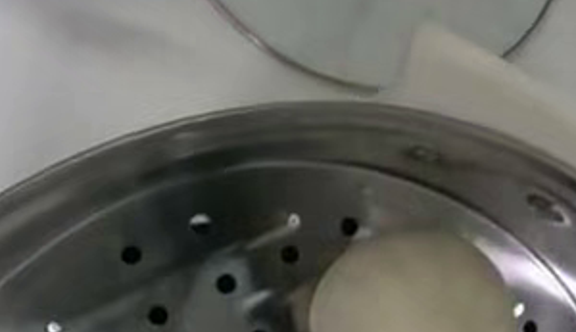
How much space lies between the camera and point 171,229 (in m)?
0.240

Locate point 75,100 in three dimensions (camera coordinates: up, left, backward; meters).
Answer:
(0.036, 0.115, -0.373)

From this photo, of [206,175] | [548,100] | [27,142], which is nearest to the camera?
[548,100]

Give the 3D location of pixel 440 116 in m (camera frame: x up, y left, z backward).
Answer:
(0.017, -0.052, -0.211)

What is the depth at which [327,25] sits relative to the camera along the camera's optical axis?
0.393m

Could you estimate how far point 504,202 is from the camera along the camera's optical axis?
225 millimetres

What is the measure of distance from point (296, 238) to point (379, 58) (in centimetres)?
18.4

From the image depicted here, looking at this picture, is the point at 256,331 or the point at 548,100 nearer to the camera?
the point at 548,100

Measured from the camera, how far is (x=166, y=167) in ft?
0.724

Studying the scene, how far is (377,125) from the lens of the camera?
0.700 ft

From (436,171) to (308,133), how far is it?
0.050 m

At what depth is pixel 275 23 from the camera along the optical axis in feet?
1.278

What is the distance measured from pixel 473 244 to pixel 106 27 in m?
0.250

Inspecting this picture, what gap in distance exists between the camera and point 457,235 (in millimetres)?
234

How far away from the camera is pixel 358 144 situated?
226 mm

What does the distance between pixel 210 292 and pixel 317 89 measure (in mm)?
179

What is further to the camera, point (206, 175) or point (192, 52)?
point (192, 52)

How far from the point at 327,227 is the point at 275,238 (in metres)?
0.020

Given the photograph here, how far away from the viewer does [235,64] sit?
38.7cm

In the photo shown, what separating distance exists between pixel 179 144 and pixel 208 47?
18.8cm

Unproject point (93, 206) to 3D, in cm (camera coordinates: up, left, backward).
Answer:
(-1.4, 6.3, -22.0)

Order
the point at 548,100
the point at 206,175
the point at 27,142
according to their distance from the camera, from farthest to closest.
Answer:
the point at 27,142
the point at 206,175
the point at 548,100
